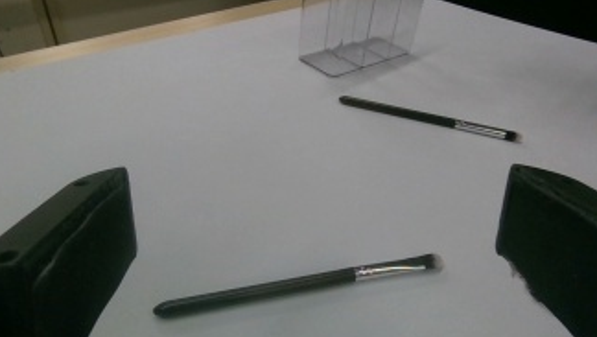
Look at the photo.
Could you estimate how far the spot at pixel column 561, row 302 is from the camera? 7.9 cm
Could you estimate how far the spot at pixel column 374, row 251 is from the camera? 23.5 cm
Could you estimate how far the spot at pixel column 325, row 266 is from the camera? 22.4 cm
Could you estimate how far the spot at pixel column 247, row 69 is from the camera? 40.5 cm
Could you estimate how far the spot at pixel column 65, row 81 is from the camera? 36.1 cm
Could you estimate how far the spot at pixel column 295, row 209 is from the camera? 25.7 cm
